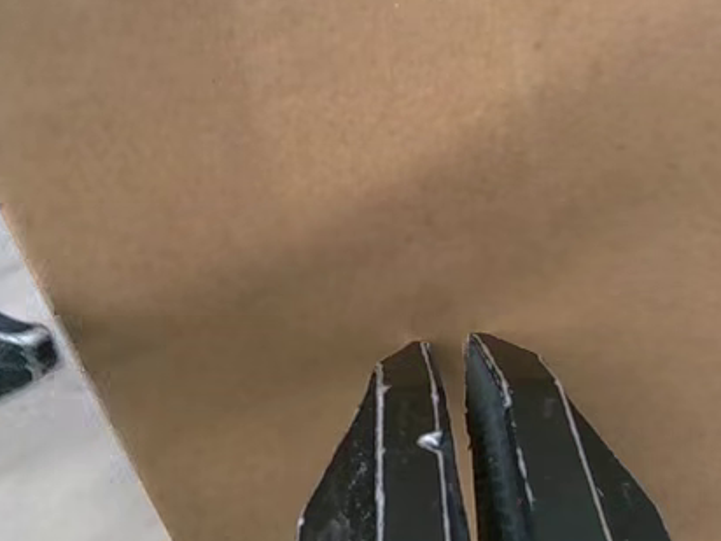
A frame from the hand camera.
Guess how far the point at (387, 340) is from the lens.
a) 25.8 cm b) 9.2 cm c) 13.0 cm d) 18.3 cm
b
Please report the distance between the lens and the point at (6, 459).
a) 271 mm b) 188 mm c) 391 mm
b
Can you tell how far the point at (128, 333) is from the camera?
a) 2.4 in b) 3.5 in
b
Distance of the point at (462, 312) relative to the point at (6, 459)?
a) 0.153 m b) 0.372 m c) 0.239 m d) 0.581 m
a
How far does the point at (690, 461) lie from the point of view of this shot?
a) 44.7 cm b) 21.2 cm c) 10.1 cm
c
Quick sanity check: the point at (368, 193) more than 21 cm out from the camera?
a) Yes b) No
b
